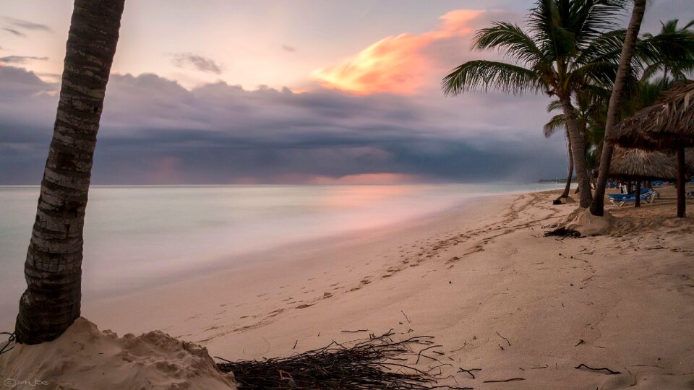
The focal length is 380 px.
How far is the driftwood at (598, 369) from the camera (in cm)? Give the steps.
Edge pixels: (576, 365), (621, 373)
Real size: about 34.1 cm
Size in the image = sqrt((621 - 576)^2 + (373 - 365)^2) = 46 px
Depth = focal length * real size / size in the image = 380 * 34.1 / 46 = 281.7 cm
